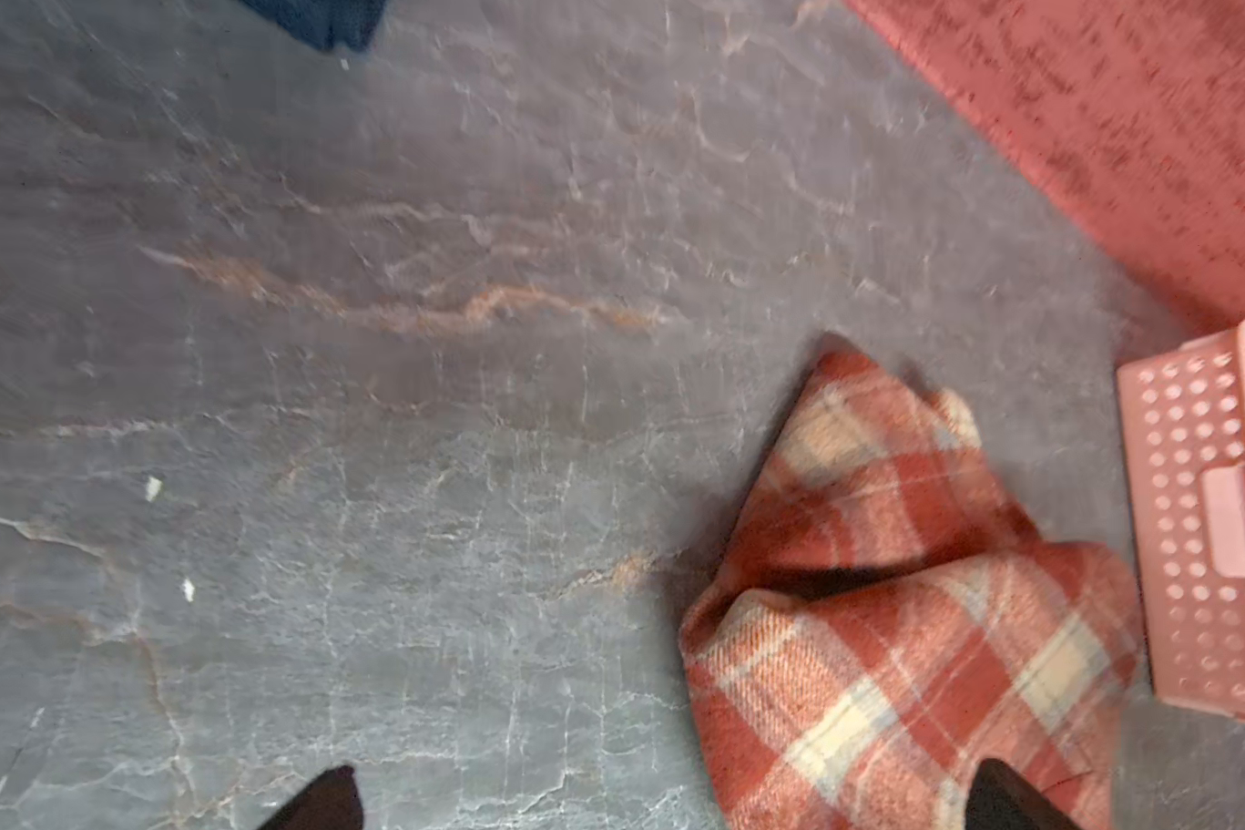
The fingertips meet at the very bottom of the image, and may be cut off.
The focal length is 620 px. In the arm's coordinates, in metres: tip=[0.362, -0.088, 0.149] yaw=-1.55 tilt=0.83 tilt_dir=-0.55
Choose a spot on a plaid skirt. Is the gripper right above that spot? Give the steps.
Plaid skirt: at (884, 662)
Spot straight below the gripper: (450, 685)
Error right in the image ≈ 0.144 m
Error up in the image ≈ 0.003 m
Image right, in the arm's axes = (cos(yaw), sin(yaw)) = (cos(-1.55), sin(-1.55)) = (0.021, -1.000)
Image up, in the arm's axes = (-sin(yaw), cos(yaw)) = (1.000, 0.021)
Move = error right * image right + error up * image up = 0.144 * (0.021, -1.000) + 0.003 * (1.000, 0.021) = (0.006, -0.144) m
Target = tip + move = (0.362, -0.088) + (0.006, -0.144) = (0.368, -0.232) m
Distance to move = sqrt(0.006^2 + (-0.144)^2) = 0.144 m
Lined up (within 0.02 m)? 0.144 >= 0.02, so no
